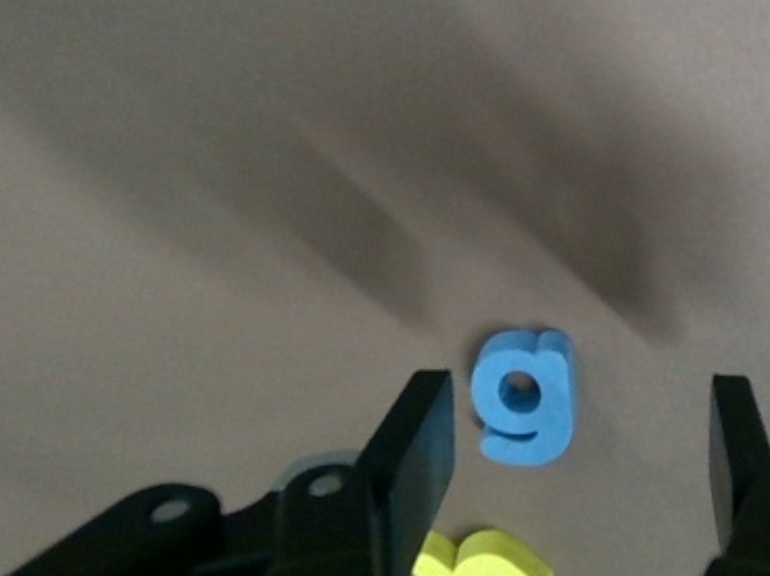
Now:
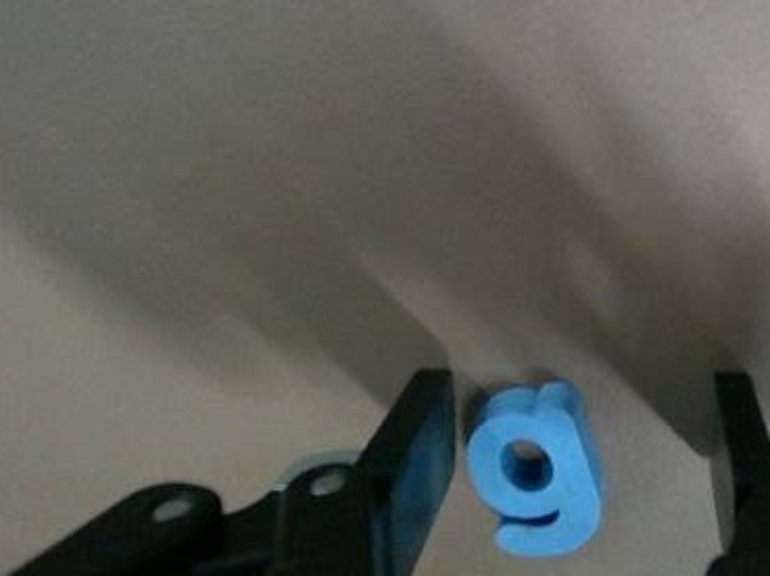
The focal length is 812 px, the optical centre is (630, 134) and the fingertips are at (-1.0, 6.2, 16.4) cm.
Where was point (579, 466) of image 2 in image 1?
[562, 395]
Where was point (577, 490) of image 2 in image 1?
[558, 416]
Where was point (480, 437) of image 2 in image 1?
[482, 368]
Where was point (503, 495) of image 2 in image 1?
[495, 413]
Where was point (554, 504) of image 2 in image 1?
[537, 424]
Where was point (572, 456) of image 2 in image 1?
[558, 386]
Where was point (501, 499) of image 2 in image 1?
[492, 416]
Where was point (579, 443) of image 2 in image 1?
[565, 376]
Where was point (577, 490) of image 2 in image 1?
[558, 416]
